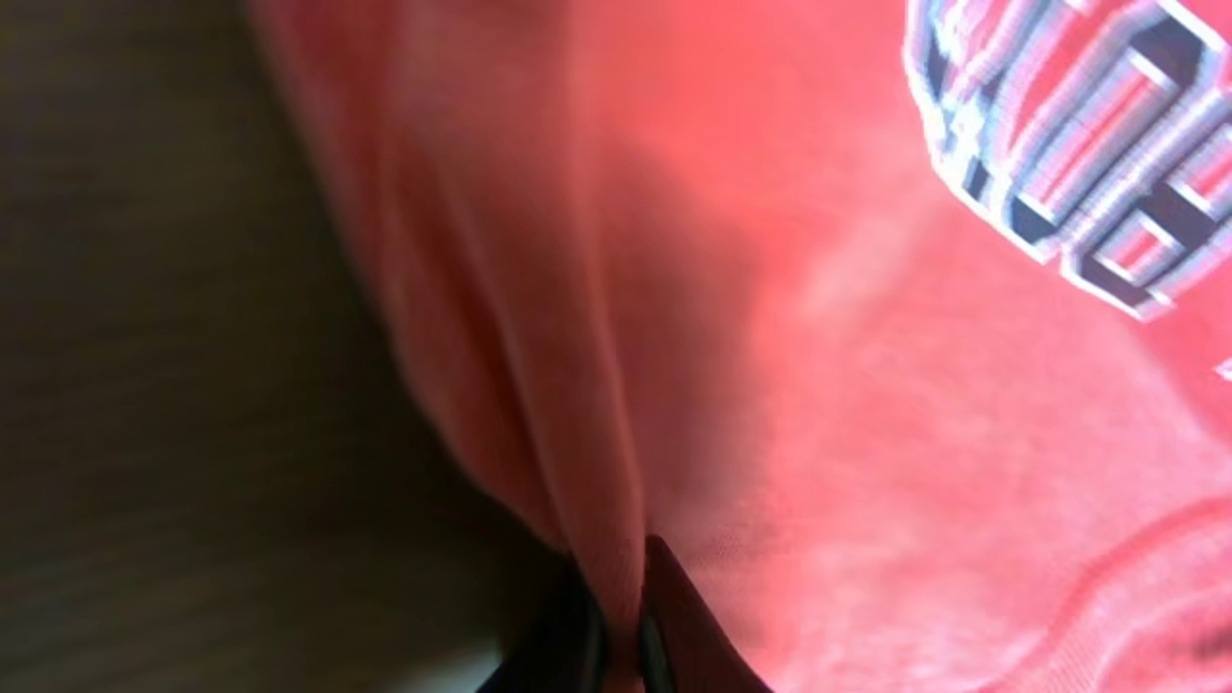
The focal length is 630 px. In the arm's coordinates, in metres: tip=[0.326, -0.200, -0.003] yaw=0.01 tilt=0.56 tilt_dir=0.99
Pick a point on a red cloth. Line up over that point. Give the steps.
Red cloth: pixel (745, 359)
Where the gripper would land: (598, 551)
Error right in the picture ≈ 0.025 m
Error up in the picture ≈ 0.033 m
Picture right, in the arm's axes = (cos(yaw), sin(yaw)) = (cos(0.01), sin(0.01)) = (1.000, 0.010)
Picture up, in the arm's axes = (-sin(yaw), cos(yaw)) = (-0.010, 1.000)
Move = error right × picture right + error up × picture up = 0.025 × (1.000, 0.010) + 0.033 × (-0.010, 1.000) = (0.025, 0.033) m
Goal = tip + move = (0.326, -0.200) + (0.025, 0.033) = (0.351, -0.167) m
Distance to move = √(0.025² + 0.033²) = 0.041 m
Lined up before moving (within 0.02 m)? 0.041 ≥ 0.02, so no
